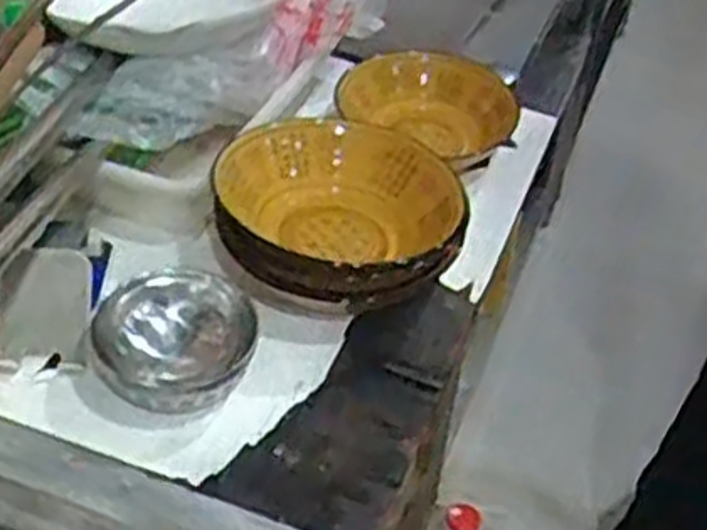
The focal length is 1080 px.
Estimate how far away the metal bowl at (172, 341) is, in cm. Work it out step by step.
Opposite edges: (88, 337), (258, 337)
True span ≈ 12.4 cm
Span in the image = 258 - 88 = 170 px
Distance from the camera = focal length × true span / span in the image = 1080 × 12.4 / 170 = 78.8 cm
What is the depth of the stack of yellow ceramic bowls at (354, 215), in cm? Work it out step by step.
Opposite edges: (213, 215), (468, 215)
True span ≈ 20.4 cm
Span in the image = 468 - 213 = 255 px
Distance from the camera = focal length × true span / span in the image = 1080 × 20.4 / 255 = 86.4 cm
